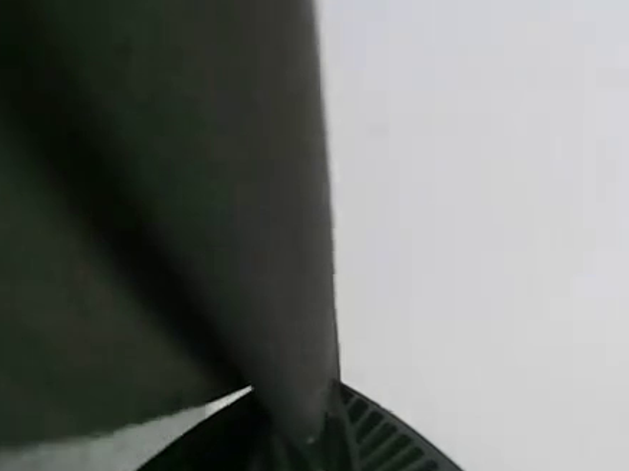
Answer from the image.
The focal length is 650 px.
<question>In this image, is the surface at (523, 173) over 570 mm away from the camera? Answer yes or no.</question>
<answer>No</answer>
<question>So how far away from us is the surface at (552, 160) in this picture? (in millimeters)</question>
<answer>That's 271 mm.</answer>
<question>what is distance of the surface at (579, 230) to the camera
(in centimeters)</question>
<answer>Close to 27.8 cm.</answer>
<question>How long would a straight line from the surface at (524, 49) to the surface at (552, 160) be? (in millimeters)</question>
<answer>It's about 47 mm.</answer>
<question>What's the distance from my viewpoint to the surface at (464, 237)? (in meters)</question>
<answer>It's roughly 0.286 m from the lens.</answer>
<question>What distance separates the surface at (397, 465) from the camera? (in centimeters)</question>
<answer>10.2 cm or so.</answer>
